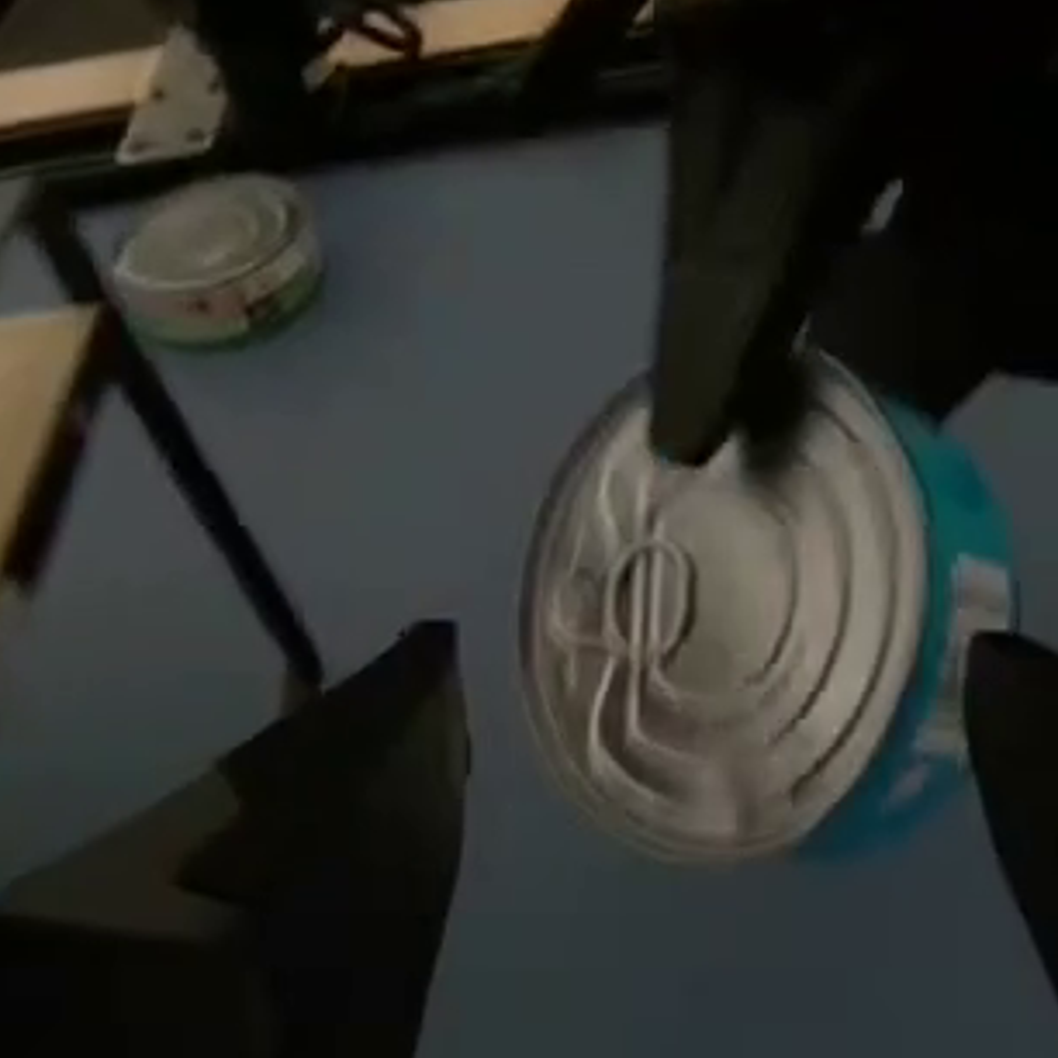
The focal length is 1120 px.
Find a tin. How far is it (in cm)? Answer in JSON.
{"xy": [769, 613], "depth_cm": 17.0}
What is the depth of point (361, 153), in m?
0.579
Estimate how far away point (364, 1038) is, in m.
0.080
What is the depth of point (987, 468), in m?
0.385
